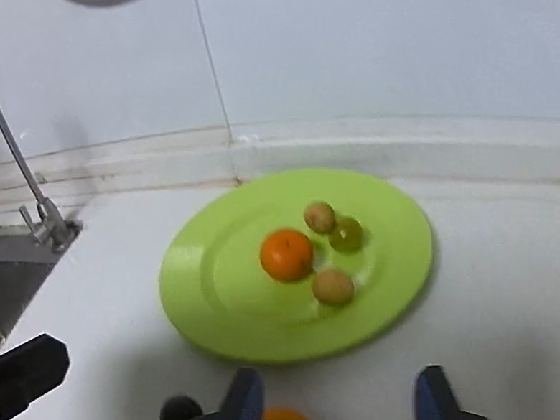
<question>Would the small orange near (286, 249) turn out narrow enough for fingers spreading to 0.8 inches? Answer in JSON.</question>
<answer>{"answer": false}</answer>
<question>Camera directions only: what left/right, up/down and forward/back move takes the small orange near (286, 249) to the plate near (218, 295)? Use inches. Count left and down and forward as positive. Answer in JSON.</question>
<answer>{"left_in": 2.2, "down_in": 1.4, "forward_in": 0.6}</answer>
